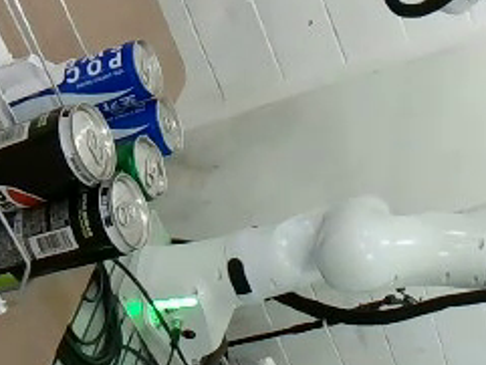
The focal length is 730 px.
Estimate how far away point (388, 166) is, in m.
2.14
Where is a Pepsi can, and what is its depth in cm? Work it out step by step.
Position in the image: (31, 162)
Edge pixels: (6, 130), (31, 207)
Apparent size = sqrt((31 - 6)^2 + (207 - 130)^2) = 81 px
Physical size ≈ 5.3 cm
Depth = focal length * physical size / apparent size = 730 * 5.3 / 81 = 47.8 cm
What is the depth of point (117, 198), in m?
0.48
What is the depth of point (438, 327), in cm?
245.3
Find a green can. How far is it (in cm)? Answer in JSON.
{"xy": [142, 162], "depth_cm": 54.2}
